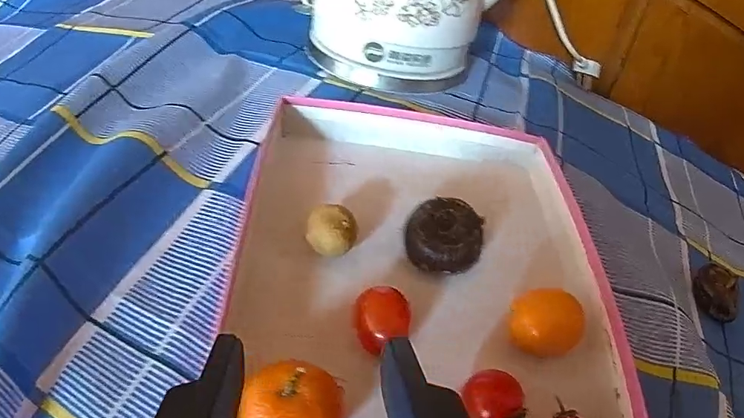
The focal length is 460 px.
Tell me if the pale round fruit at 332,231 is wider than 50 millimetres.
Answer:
no
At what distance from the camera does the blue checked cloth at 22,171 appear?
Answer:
approximately 25.0 centimetres
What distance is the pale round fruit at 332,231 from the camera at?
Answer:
approximately 22.2 centimetres
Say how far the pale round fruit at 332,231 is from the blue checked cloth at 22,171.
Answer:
approximately 20.0 centimetres
